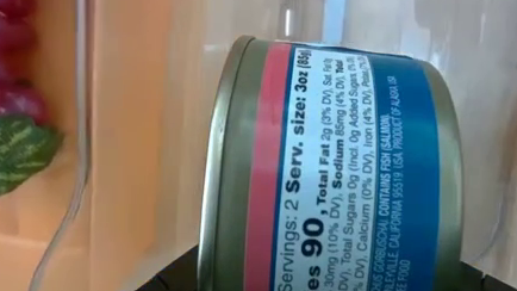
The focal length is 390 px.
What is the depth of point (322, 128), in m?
0.067
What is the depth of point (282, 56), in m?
0.077
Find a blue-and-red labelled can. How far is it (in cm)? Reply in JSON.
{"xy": [330, 243], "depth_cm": 6.3}
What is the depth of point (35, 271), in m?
0.210
